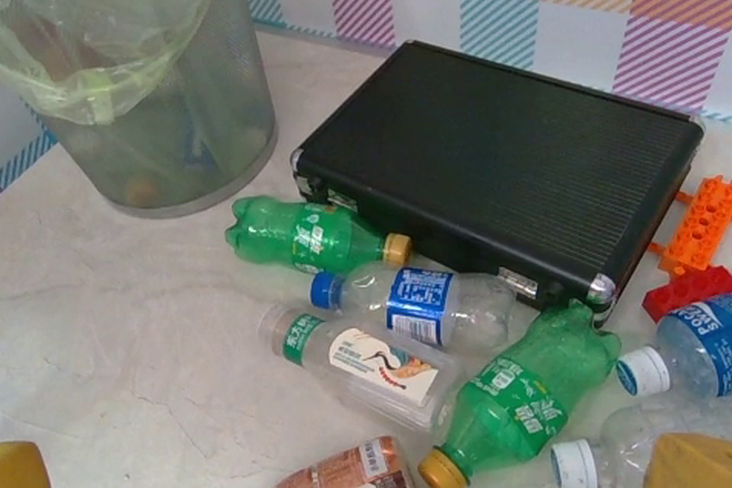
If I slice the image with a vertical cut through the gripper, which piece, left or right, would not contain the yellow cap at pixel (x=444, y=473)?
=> left
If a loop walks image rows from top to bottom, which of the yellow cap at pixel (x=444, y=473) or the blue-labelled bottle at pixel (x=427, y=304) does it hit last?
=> the yellow cap
